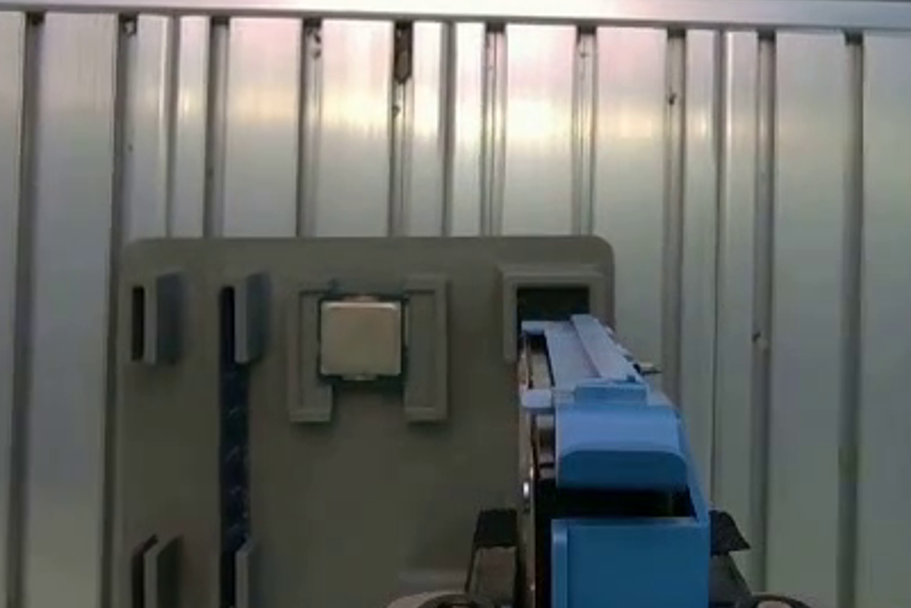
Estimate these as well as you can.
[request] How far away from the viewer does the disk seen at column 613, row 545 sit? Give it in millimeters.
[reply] 120 mm
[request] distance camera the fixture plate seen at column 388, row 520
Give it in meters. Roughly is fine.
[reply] 0.38 m
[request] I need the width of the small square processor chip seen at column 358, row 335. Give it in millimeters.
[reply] 33 mm
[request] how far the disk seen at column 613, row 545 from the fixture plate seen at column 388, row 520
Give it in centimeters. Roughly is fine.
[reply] 28 cm
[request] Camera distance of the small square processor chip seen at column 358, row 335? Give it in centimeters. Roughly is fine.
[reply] 37 cm
